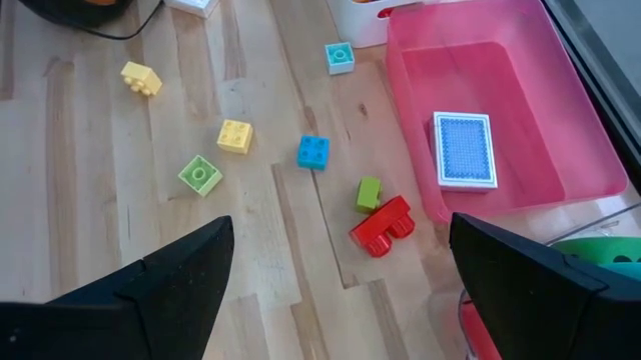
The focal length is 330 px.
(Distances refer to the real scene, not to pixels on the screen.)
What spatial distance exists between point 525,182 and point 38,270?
1.785 ft

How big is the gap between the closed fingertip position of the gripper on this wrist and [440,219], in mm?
249

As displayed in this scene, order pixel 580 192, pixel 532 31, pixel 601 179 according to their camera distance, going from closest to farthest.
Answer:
pixel 601 179, pixel 580 192, pixel 532 31

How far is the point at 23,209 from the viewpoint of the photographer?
14.20 inches

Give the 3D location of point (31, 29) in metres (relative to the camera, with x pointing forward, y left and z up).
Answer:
(0.444, 0.395, 0.203)

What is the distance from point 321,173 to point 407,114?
0.391 feet

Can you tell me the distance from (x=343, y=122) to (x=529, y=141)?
22.8cm

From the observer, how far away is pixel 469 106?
0.409 metres

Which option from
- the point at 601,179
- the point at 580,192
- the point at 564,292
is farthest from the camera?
the point at 580,192

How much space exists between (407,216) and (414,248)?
0.138ft

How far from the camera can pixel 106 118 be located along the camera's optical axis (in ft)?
1.310

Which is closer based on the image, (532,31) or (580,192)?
(580,192)

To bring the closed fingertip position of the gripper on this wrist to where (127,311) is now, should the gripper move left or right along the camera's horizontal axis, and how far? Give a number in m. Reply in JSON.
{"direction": "left", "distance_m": 0.043}

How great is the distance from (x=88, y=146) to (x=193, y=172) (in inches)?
5.79

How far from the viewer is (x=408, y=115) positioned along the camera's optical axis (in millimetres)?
367

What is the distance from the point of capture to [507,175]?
1.244 ft

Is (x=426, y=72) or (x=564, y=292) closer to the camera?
(x=564, y=292)

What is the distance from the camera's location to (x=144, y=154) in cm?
38.4

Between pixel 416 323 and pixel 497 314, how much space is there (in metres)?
0.271

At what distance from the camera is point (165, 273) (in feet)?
0.222

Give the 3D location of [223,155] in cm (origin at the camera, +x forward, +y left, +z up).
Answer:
(38.5, 11.2, 2.5)

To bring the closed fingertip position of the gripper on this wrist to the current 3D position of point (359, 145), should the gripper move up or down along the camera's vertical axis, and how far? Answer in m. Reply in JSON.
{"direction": "up", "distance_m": 0.056}

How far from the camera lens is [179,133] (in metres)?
0.394

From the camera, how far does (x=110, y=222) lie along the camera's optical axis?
35.7cm

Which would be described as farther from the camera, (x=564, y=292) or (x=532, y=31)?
(x=532, y=31)

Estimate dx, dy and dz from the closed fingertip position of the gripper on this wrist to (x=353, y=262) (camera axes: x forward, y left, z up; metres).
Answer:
(0.236, -0.025, -0.072)

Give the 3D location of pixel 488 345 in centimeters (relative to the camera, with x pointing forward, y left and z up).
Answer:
(24.6, -12.9, -12.9)
